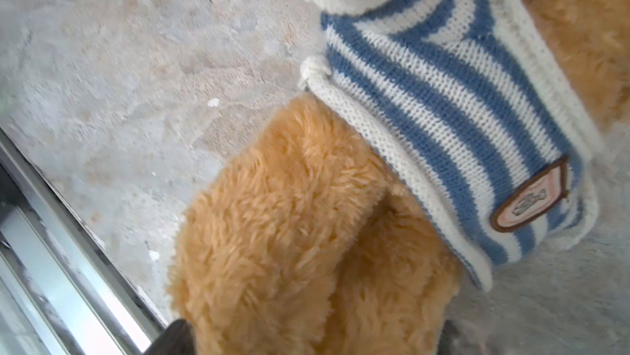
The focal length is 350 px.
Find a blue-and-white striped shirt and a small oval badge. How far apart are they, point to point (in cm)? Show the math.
Blue-and-white striped shirt: pixel (450, 108), depth ≈ 12.2 cm
Small oval badge: pixel (529, 202), depth ≈ 13.9 cm
Difference in the image plane ≈ 5.1 cm
Depth difference = 13.9 - 12.2 = 1.7 cm
Distance = sqrt(difference in the image plane^2 + depth difference^2) = sqrt(5.1^2 + 1.7^2) = 5.4 cm
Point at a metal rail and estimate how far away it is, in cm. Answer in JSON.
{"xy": [21, 209], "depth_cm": 27.9}
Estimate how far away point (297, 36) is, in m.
0.264
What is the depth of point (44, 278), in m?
0.259
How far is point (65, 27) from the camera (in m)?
0.311
